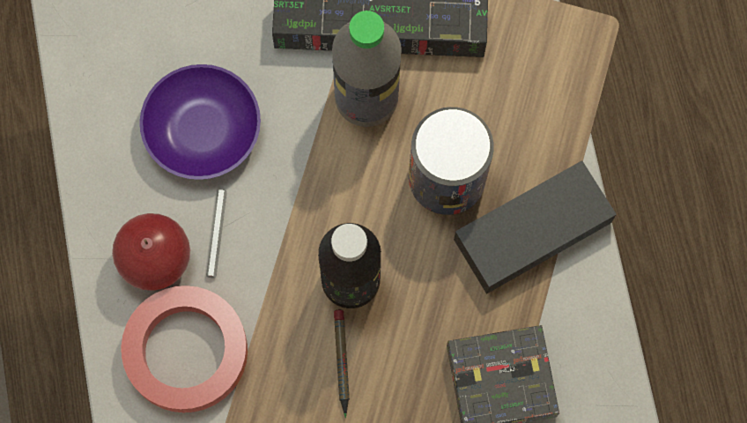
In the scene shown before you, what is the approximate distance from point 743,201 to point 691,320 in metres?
0.209

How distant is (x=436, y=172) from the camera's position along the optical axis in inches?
56.56

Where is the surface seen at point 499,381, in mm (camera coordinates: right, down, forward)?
(115, 154, 1472)

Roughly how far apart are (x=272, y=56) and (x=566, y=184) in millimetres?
314

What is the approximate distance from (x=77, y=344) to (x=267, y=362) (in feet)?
3.343

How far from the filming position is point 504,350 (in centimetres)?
147.9

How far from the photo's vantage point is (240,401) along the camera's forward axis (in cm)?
149.4

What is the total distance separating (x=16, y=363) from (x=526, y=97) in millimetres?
1168

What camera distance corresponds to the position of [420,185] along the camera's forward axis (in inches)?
58.32

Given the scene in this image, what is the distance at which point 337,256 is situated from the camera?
1.384m

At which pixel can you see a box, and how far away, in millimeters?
(406,18), 1548 millimeters

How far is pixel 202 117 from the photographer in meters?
1.561

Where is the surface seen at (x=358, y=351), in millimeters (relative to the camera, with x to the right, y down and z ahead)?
(-14, 130, 1506)

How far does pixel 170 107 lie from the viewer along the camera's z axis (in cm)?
156.1

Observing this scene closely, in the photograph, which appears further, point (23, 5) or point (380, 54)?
point (23, 5)

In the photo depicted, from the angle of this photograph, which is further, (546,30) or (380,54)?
(546,30)

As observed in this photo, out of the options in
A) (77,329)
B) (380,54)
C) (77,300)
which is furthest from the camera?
(77,329)

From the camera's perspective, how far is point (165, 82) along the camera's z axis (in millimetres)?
1550
